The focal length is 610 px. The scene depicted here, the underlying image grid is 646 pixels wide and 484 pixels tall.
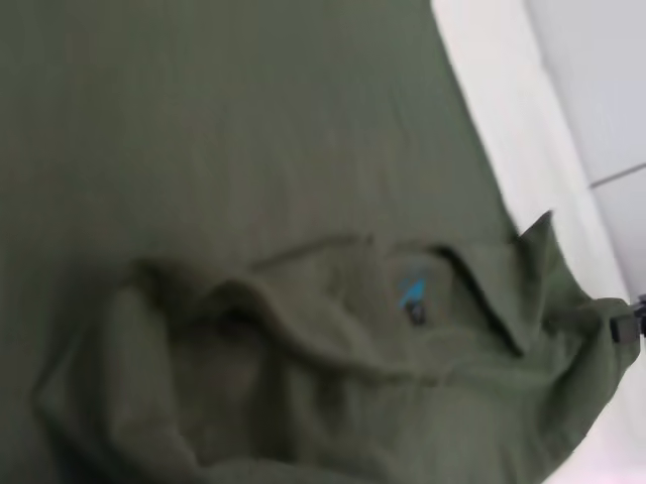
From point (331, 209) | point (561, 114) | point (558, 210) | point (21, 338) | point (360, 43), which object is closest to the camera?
point (21, 338)

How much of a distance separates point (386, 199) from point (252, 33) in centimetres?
13.1

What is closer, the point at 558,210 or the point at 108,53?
the point at 108,53

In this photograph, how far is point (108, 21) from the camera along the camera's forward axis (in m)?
0.262

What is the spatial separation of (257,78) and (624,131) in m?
0.689

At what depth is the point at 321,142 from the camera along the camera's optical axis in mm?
361

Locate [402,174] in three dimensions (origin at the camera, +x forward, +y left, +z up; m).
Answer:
(0.428, -0.060, 0.050)

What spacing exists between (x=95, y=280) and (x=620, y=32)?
855 millimetres

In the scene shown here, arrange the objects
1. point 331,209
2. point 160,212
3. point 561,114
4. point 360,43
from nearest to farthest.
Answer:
point 160,212
point 331,209
point 360,43
point 561,114

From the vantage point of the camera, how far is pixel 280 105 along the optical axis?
0.341m

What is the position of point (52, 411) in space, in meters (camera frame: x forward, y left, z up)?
(0.190, 0.080, -0.051)

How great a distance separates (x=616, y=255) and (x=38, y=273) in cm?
82.7

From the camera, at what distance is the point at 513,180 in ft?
2.035

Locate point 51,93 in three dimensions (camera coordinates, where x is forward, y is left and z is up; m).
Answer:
(0.229, 0.097, 0.057)

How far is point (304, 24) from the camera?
391mm

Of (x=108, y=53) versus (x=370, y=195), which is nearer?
(x=108, y=53)

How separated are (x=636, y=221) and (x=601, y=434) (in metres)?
0.381

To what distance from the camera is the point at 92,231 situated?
22.3cm

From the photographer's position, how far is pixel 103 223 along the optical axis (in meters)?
0.227

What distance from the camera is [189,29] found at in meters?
0.301

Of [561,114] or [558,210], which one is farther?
[561,114]

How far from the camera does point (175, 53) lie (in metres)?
0.288

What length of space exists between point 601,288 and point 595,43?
1.180 feet
